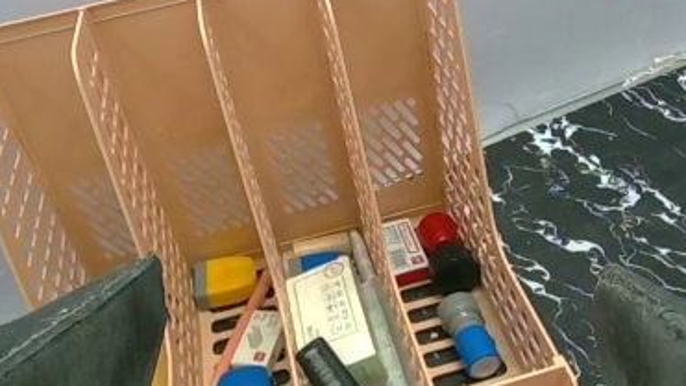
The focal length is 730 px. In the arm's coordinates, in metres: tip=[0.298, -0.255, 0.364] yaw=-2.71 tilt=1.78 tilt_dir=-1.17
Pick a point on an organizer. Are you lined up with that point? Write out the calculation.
Organizer: pixel (269, 108)
Going straight down, the gripper lands: below the image
Error right in the image: about -0.113 m
Error up in the image: about 0.387 m
Image right, in the arm's axes = (cos(yaw), sin(yaw)) = (cos(-2.71), sin(-2.71)) = (-0.908, -0.418)
Image up, in the arm's axes = (-sin(yaw), cos(yaw)) = (0.418, -0.908)
Move = error right * image right + error up * image up = -0.113 * (-0.908, -0.418) + 0.387 * (0.418, -0.908) = (0.264, -0.304) m
Goal = tip + move = (0.298, -0.255) + (0.264, -0.304) = (0.562, -0.559) m
Distance to move = sqrt(0.264^2 + (-0.304)^2) = 0.403 m
Lined up (within 0.02 m)? 0.403 >= 0.02, so no
